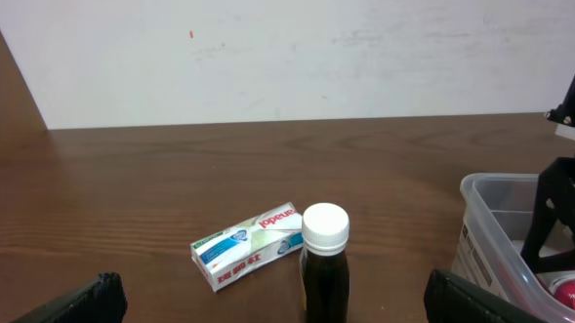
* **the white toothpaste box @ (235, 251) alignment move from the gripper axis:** 2.8 cm left; 11.7 cm down
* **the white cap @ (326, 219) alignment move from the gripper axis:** 3.7 cm right; 3.9 cm down
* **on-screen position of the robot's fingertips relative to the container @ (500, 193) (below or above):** below
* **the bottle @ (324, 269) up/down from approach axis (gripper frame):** 7.0 cm down
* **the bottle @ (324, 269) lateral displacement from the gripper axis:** 3.7 cm right
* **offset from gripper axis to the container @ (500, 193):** 18.3 cm right; 5.0 cm down
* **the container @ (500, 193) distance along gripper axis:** 14.4 cm
